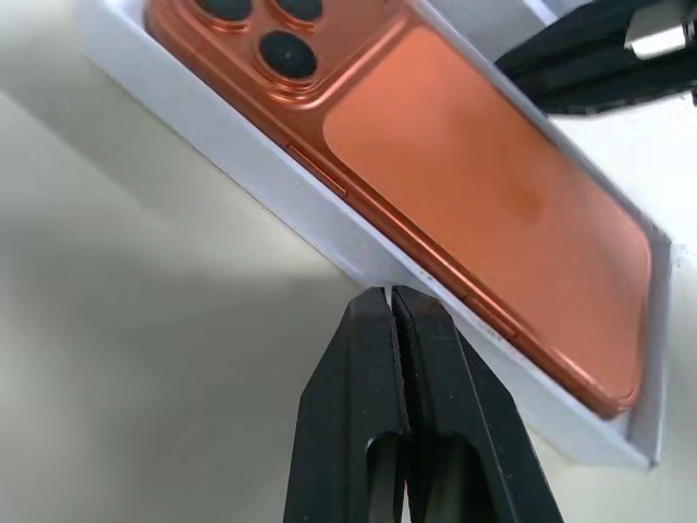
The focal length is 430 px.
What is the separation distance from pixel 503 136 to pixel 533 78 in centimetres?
3.3

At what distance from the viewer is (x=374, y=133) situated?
0.10 m

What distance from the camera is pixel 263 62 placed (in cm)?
9.1

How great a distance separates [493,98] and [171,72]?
9.2cm

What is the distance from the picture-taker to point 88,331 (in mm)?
87

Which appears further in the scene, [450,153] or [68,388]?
[450,153]

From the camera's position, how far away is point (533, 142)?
13.4 cm

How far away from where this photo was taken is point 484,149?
4.71 inches

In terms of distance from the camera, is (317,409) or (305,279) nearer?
(317,409)

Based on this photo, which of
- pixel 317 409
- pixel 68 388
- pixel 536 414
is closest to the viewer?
pixel 317 409

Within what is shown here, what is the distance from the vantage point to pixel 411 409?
2.49 inches

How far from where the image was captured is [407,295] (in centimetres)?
8.7

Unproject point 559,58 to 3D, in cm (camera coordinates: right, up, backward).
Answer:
(6.8, 6.6, -13.8)

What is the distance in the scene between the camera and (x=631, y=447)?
0.335 ft

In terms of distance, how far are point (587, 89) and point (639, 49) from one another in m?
0.02

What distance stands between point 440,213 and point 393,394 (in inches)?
2.09

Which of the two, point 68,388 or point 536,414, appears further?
point 536,414

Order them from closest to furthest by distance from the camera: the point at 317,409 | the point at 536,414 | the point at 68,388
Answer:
the point at 317,409, the point at 68,388, the point at 536,414

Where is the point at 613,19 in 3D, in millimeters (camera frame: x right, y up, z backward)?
(80, 74, -129)

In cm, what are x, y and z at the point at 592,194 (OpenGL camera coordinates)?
(8.0, 2.2, -13.9)

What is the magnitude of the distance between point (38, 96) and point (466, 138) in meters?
0.10

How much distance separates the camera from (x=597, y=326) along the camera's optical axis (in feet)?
0.36

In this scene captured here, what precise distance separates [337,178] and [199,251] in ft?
0.12
